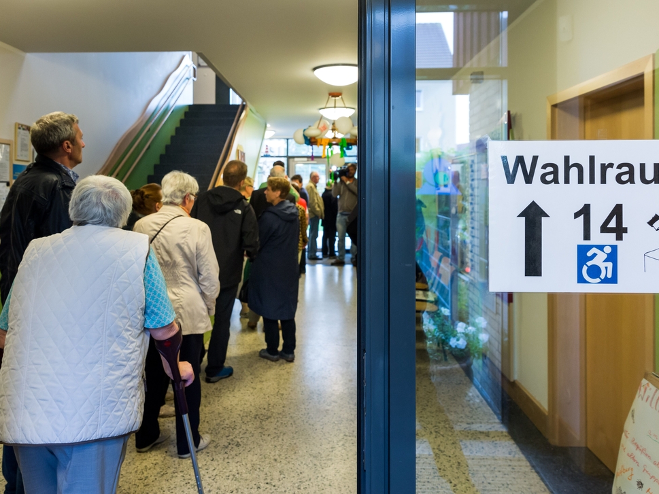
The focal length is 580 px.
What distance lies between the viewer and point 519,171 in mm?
1169

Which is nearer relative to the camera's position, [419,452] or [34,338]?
[419,452]

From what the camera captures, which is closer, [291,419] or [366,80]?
[366,80]

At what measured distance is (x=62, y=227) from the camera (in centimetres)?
239

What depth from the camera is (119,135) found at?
271 inches

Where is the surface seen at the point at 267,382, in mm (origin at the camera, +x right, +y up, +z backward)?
(-454, -997, -4215)

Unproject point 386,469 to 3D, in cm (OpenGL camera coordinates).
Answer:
(13, -49, -126)

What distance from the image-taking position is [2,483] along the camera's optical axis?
2713mm

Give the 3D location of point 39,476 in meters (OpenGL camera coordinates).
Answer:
(-0.92, -0.73, -1.81)

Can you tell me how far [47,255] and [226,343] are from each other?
2.49 m

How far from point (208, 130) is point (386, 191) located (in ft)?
28.3

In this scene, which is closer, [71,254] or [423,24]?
[423,24]

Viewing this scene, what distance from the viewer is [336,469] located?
2903 mm

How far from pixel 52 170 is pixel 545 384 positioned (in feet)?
6.91

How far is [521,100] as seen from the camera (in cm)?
119

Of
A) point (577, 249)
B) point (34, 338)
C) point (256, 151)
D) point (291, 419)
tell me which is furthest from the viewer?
point (256, 151)

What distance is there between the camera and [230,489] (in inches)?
106

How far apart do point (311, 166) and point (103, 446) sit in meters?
14.7

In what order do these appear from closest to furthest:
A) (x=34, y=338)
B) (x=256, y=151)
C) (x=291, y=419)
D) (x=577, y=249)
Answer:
(x=577, y=249) → (x=34, y=338) → (x=291, y=419) → (x=256, y=151)

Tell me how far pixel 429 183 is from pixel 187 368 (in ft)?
4.62

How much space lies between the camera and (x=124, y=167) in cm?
669

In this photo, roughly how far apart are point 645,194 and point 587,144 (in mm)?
151

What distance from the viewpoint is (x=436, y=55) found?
1.24m
